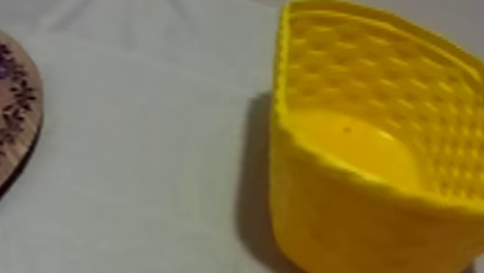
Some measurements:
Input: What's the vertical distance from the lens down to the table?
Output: 0.27 m
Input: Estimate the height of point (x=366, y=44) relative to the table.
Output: 0.07 m
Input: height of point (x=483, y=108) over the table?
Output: 0.08 m
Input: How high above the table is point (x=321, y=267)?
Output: 0.02 m
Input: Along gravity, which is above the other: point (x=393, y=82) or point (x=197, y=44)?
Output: Point (x=393, y=82)
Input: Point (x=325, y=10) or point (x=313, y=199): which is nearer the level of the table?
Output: Point (x=313, y=199)
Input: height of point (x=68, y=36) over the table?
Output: 0.00 m
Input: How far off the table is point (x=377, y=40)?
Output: 0.08 m
